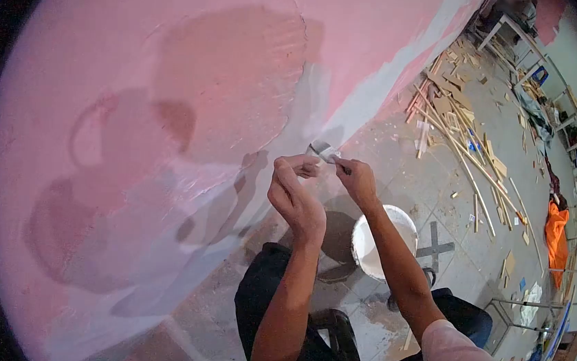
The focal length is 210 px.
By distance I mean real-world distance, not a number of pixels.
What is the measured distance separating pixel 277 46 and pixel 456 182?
1.342 meters

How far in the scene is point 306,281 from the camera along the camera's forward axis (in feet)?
0.972

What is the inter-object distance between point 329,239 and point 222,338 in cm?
76.2

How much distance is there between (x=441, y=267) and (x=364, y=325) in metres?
0.542

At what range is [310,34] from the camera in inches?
8.82

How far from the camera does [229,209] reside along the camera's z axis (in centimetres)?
48.8

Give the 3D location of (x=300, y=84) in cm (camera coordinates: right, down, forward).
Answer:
(1.7, -15.1, 30.7)

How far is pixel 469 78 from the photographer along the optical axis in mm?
1275

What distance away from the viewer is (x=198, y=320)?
0.808 metres

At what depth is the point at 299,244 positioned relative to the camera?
0.987ft

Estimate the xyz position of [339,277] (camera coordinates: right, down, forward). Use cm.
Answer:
(23.1, 44.9, 88.3)

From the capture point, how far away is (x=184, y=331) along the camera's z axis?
76.0 centimetres

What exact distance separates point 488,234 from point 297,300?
1424 mm

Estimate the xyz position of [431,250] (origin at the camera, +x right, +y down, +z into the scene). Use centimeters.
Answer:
(77.0, 37.3, 90.2)

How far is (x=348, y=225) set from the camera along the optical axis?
0.941m

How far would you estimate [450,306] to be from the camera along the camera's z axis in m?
0.473
